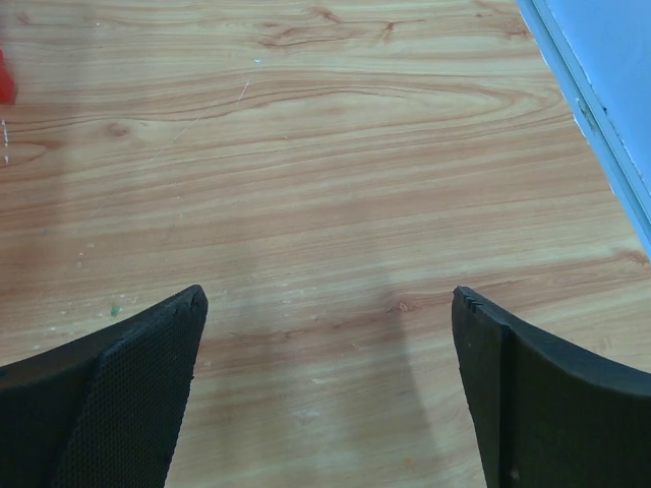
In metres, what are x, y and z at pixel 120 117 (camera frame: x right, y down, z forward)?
(-0.099, -0.062, 0.216)

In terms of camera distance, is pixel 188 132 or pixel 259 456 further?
pixel 188 132

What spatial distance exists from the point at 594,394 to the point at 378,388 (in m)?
0.13

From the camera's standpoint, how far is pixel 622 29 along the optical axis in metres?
0.31

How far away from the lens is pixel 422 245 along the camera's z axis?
21.4 cm

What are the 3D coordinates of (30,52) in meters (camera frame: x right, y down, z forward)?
(-0.147, -0.096, 0.223)

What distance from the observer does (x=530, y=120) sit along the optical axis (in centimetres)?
25.6

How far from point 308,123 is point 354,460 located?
0.16 metres

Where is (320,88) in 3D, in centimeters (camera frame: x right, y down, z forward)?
(-0.2, -8.6, 24.2)

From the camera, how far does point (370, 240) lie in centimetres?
21.1

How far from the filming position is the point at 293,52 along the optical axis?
0.816 ft

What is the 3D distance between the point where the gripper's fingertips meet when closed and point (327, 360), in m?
0.05

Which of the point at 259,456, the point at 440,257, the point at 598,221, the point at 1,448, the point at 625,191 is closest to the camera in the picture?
the point at 1,448

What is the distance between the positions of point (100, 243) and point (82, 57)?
104 millimetres

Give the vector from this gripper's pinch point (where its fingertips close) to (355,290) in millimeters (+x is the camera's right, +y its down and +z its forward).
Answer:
(12, 2, 51)

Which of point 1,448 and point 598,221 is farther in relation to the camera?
point 598,221

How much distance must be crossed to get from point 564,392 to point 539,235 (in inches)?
6.82

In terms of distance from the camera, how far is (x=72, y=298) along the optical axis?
18.2 cm

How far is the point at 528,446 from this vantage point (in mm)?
86

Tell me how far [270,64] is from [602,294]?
21.6cm

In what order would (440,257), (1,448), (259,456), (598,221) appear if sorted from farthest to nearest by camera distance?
(598,221) → (440,257) → (259,456) → (1,448)

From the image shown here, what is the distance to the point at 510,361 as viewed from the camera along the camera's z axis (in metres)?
0.10

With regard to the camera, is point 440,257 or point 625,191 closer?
point 440,257

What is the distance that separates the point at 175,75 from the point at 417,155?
13.4 cm

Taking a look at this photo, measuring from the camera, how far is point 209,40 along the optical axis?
243 millimetres

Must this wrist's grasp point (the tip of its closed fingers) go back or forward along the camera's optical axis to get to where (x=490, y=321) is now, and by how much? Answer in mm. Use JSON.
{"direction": "back", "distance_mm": 42}

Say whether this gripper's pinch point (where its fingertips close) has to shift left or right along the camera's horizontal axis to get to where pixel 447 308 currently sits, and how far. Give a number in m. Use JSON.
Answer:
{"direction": "right", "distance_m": 0.056}
